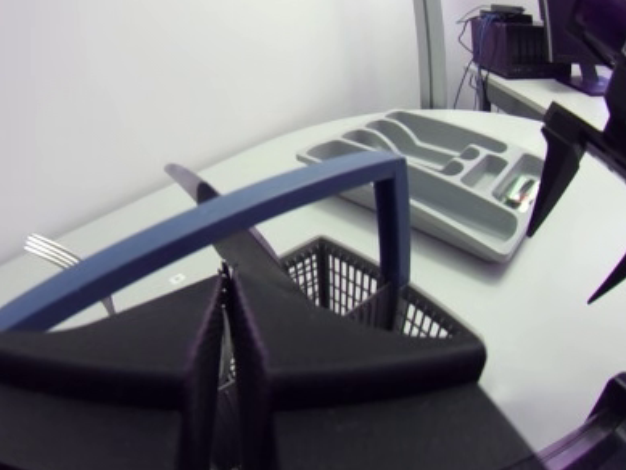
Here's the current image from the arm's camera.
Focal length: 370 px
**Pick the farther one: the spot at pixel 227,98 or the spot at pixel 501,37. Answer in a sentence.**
I'd go with the spot at pixel 501,37.

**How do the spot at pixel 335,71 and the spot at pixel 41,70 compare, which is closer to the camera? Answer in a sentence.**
The spot at pixel 41,70 is closer to the camera.

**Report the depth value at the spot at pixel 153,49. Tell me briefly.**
Roughly 55.0cm.

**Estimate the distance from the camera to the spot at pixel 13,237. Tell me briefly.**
Somewhere near 47.5cm.

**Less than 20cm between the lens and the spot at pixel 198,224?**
yes

